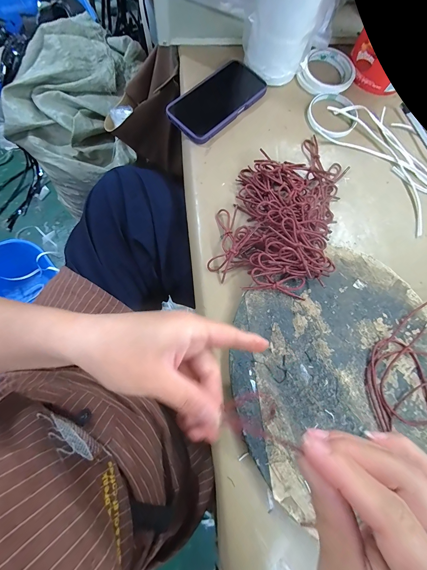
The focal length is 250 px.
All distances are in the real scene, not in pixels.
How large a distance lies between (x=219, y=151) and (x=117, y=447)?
42.2cm

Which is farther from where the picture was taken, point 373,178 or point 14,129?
point 14,129

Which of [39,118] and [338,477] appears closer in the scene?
[338,477]

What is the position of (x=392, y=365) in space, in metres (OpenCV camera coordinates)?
(0.223, 0.101, 0.309)

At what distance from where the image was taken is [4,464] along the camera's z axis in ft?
0.593

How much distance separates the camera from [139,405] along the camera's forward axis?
34.2 cm

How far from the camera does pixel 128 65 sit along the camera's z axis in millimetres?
701

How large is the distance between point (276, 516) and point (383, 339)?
241 mm

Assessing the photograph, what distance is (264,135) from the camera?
383 millimetres

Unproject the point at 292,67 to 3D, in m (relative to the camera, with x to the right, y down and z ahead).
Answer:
(0.125, -0.344, 0.392)

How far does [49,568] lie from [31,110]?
36.08 inches

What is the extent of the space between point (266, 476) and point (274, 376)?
105 millimetres

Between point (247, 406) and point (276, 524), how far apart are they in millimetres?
127

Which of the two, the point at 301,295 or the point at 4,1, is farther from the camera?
the point at 4,1

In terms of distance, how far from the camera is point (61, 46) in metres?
0.654

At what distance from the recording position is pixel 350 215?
0.372 m

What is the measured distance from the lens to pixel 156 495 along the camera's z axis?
1.026ft

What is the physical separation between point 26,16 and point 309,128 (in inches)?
54.33

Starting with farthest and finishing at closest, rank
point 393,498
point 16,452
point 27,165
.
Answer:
point 27,165, point 16,452, point 393,498

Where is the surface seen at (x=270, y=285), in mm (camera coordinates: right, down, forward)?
(72, 1, 313)

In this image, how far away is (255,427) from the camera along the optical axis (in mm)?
285

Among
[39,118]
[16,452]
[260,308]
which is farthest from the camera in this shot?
[39,118]

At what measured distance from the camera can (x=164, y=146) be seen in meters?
0.613
